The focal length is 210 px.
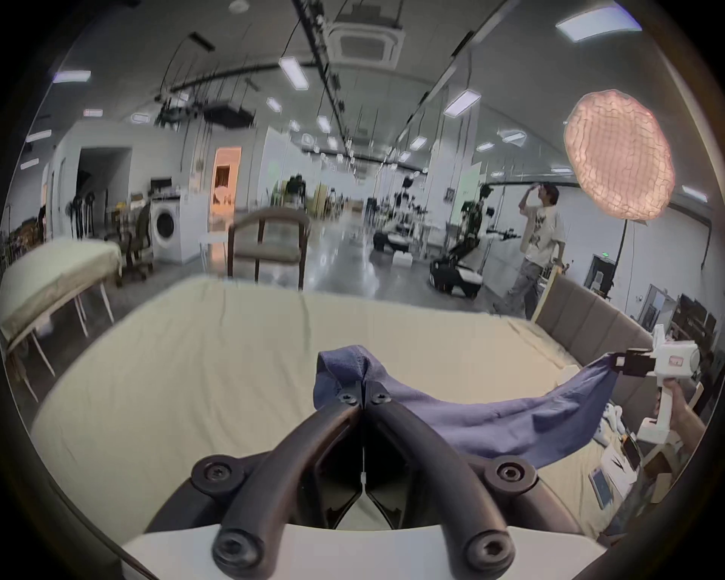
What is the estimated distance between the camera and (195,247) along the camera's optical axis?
2128 millimetres

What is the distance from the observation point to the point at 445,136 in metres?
4.79

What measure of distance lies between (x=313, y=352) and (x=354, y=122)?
7.96 m

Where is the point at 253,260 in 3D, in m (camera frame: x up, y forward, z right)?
(0.214, 1.400, -0.789)

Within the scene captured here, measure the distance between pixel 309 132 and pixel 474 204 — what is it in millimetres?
6542

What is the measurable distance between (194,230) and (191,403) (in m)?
2.61

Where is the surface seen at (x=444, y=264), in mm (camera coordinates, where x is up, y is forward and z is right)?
(349, 2691, 1078)

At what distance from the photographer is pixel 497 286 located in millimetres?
2903

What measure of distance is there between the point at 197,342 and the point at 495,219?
3.98m

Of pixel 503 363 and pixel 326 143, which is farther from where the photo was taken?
pixel 326 143

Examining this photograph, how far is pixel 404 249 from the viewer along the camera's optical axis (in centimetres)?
394.1

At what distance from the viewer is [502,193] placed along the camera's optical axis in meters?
2.87

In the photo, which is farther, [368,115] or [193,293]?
[368,115]

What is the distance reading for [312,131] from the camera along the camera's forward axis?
5942mm

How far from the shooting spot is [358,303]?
0.92 metres

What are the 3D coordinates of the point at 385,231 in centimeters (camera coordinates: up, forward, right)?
(117.0, 411.0, 44.5)

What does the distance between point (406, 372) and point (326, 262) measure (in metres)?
2.63

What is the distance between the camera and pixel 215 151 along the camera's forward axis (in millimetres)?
5075

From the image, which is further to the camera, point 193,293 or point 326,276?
point 326,276

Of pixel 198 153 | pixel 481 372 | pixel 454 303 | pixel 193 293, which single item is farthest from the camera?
pixel 198 153

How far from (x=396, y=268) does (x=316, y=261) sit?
1250 millimetres

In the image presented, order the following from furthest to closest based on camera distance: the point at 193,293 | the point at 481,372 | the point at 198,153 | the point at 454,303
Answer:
the point at 198,153 → the point at 454,303 → the point at 193,293 → the point at 481,372

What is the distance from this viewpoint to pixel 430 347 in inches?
27.89
